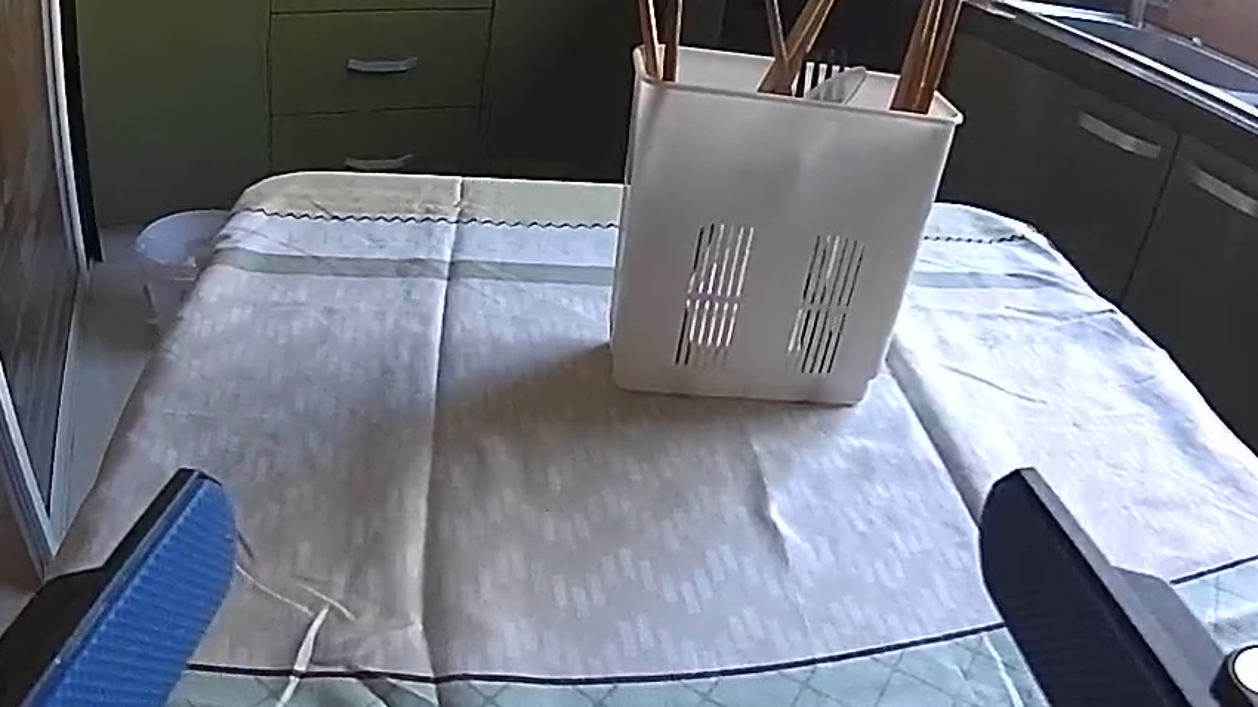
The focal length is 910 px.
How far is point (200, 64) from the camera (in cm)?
167.8
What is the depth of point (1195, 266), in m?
0.909
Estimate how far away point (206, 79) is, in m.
1.696
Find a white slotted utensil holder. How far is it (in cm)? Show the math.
Location: (785, 246)
Edge pixels: (622, 215), (919, 242)
Span in pixels = √((919 − 622)² + (242 − 215)²) = 298 px
Actual span ≈ 13.8 cm
Distance from the camera = focal length × actual span ÷ span in pixels = 910 × 13.8 ÷ 298 = 42.1 cm
